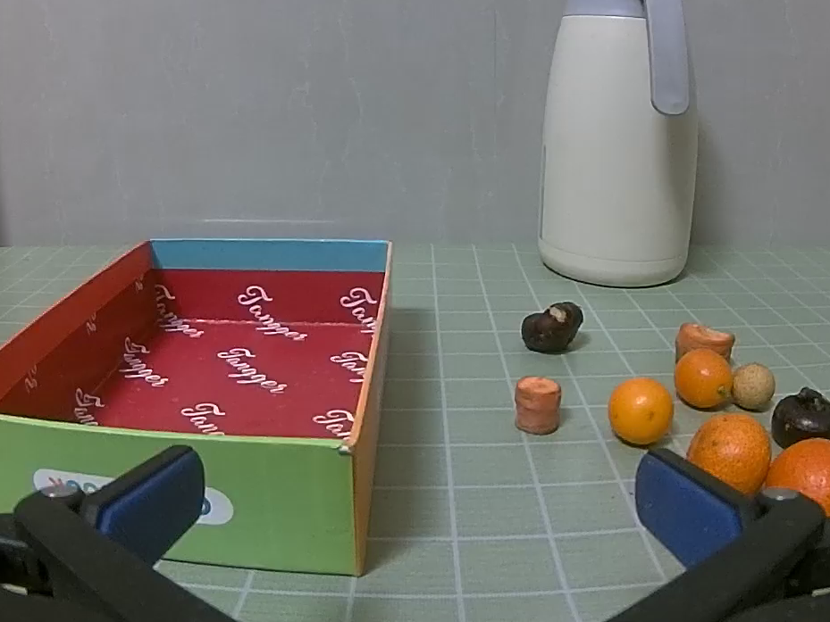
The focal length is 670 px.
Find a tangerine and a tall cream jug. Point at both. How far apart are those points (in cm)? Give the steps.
Tangerine: pixel (641, 405), depth ≈ 29.1 cm
Tall cream jug: pixel (620, 135), depth ≈ 46.7 cm
Gap across the image ≈ 17.6 cm
Depth gap = 46.7 - 29.1 = 17.6 cm
Total distance = sqrt(gap across the image^2 + depth gap^2) = sqrt(17.6^2 + 17.6^2) = 24.9 cm
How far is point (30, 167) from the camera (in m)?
0.639
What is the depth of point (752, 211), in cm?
64.7
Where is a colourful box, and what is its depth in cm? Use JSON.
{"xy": [238, 349], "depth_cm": 39.2}
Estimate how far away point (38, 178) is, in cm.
64.4
